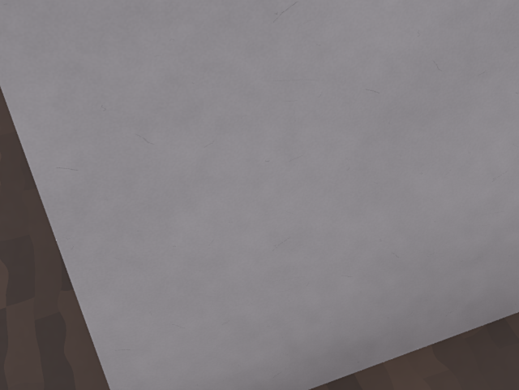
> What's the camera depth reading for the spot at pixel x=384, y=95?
around 19.5 centimetres
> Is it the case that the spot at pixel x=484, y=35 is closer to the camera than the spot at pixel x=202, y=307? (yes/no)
yes
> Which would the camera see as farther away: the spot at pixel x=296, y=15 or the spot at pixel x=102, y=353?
the spot at pixel x=102, y=353
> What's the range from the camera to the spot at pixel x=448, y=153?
around 22.6 centimetres
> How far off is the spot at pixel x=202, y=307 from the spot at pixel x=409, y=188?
around 8.5 centimetres
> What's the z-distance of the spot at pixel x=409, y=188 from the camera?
around 23.1 centimetres
